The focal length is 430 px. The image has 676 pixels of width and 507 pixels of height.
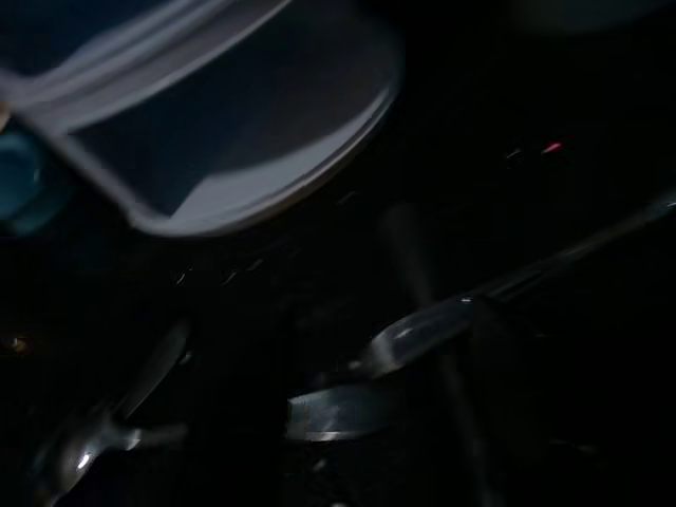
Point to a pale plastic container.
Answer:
[243, 147]

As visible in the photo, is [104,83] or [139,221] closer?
[104,83]

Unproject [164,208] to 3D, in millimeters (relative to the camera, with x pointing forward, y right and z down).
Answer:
(263, -109, -27)

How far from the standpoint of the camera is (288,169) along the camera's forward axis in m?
0.259

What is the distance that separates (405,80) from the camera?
29.3cm

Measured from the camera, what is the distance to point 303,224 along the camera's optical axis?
0.815ft

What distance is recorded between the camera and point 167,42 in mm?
187

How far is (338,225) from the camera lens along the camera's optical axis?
9.39 inches

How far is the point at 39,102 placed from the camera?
19.7cm

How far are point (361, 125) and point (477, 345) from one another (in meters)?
0.195

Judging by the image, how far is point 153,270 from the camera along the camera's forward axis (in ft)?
0.897

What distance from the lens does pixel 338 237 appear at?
0.233 metres

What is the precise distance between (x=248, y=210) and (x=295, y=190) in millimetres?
30

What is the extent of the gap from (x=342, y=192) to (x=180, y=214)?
0.102 metres

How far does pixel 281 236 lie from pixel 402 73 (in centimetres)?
14.7

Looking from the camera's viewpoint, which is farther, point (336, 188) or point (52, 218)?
point (52, 218)

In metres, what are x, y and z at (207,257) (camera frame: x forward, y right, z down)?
(0.263, -0.082, 0.003)
